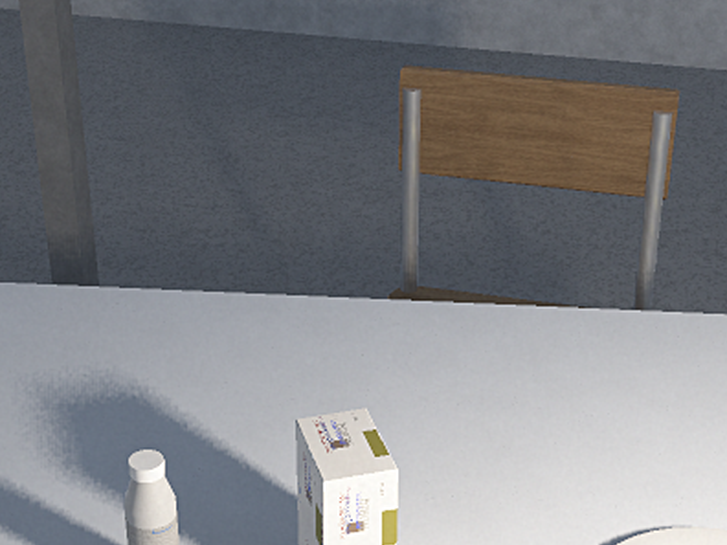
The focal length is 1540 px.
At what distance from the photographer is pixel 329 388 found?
1.650 meters

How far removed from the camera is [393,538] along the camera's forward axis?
1.310 meters

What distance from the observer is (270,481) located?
4.943ft

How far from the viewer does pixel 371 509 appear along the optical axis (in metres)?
1.288

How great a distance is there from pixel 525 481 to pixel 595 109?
0.962 metres

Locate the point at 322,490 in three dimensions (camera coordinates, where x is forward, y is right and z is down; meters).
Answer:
(1.269, -0.034, 0.180)

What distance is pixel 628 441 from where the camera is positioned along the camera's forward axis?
1.568m

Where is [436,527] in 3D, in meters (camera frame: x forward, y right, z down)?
(1.447, 0.068, 0.240)

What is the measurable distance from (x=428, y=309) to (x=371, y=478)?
0.542m

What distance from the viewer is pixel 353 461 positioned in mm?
1284

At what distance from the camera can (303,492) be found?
53.07 inches

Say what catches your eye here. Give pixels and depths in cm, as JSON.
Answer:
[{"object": "box", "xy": [347, 512], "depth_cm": 128.2}, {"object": "bottle", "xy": [153, 527], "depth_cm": 130.9}]

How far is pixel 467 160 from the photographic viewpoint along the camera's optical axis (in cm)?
243.3
